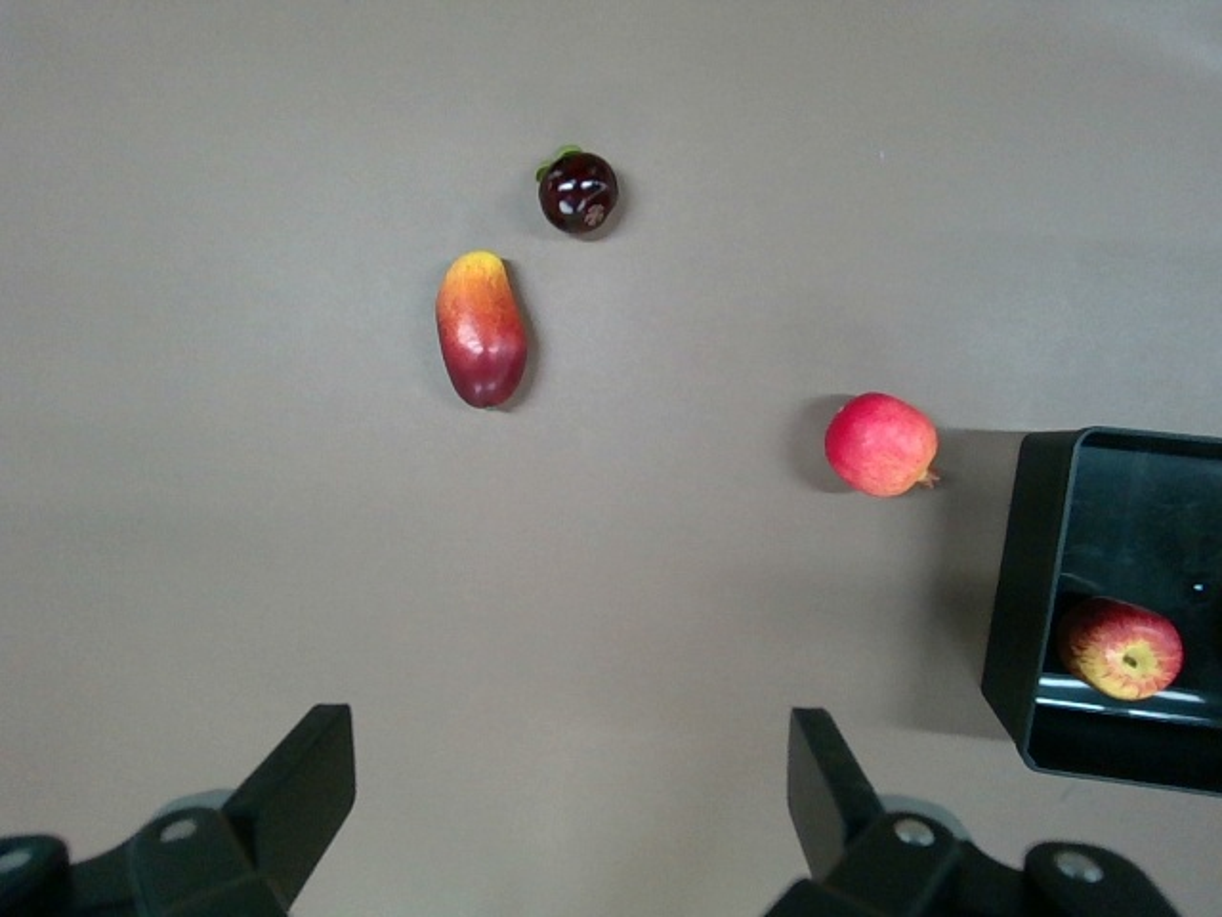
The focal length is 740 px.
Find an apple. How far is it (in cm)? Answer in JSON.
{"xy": [1121, 650], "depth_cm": 52.8}
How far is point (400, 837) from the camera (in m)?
0.680
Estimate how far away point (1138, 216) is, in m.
0.556
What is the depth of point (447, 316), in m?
0.570
